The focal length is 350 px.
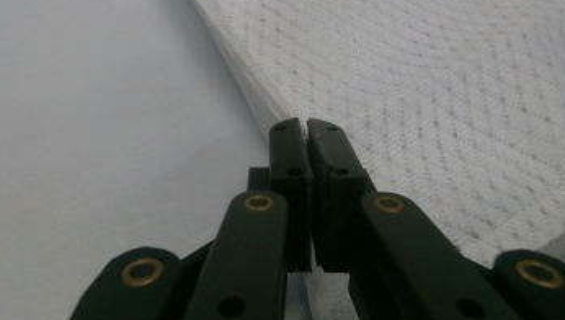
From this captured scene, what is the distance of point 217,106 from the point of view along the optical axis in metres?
0.123

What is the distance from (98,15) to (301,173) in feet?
0.364

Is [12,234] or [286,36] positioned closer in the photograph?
[12,234]

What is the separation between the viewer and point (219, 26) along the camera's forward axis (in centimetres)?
12.6

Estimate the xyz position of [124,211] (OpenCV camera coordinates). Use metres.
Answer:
(-0.048, 0.016, 0.106)

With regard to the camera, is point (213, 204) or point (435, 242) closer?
point (435, 242)

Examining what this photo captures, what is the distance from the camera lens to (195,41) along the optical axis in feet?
0.434

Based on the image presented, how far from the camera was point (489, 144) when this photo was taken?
12.0cm

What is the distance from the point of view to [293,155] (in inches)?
3.33

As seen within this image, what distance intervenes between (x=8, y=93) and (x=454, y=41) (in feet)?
0.544

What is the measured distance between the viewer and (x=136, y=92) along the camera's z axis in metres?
0.123

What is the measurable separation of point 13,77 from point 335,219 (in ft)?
0.401

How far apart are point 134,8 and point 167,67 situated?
0.032m

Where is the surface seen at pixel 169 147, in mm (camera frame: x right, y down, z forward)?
(-37, -4, 116)

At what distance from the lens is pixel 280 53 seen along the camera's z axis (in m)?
0.126

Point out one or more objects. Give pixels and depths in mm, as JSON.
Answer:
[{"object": "towel", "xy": [462, 85], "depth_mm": 130}]

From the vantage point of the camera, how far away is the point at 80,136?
11.5 centimetres
